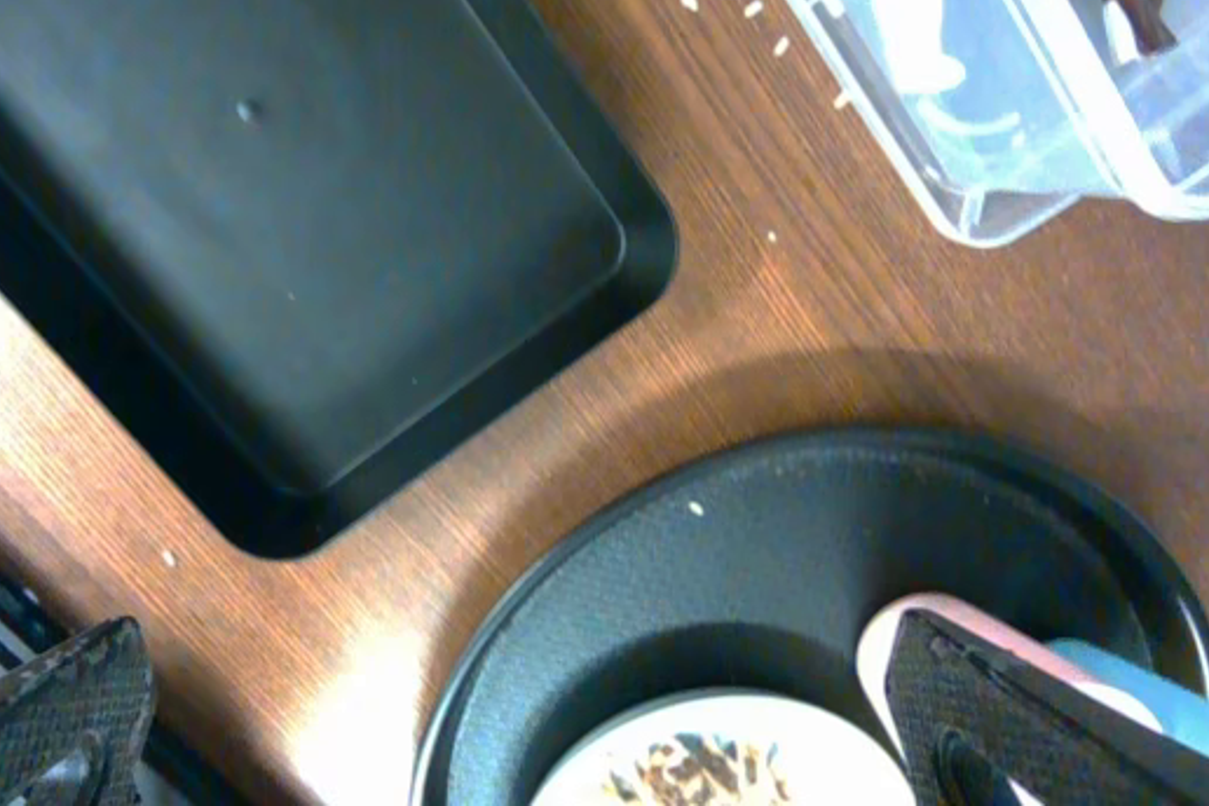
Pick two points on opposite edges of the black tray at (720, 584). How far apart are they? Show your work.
Physical span ~ 29.5 cm
Opposite edges: (469, 647), (1157, 547)
Span in the image = sqrt((1157 - 469)**2 + (647 - 547)**2) = 695 px
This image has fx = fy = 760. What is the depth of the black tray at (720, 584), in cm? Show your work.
Depth = focal length * physical span / span in the image = 760 * 29.5 / 695 = 32.3 cm
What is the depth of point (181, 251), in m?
0.281
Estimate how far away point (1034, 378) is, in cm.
31.9
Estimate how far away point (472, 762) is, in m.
0.334
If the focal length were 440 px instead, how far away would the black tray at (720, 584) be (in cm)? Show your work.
Depth = focal length * physical span / span in the image = 440 * 29.5 / 695 = 18.7 cm
